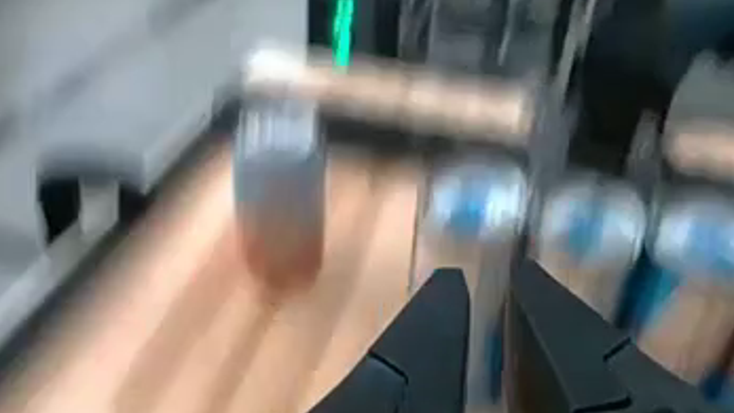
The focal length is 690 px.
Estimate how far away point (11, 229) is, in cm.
183.3
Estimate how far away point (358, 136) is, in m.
0.688
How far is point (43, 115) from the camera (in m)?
2.322
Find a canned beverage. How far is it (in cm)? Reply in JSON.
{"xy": [595, 219], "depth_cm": 31.6}
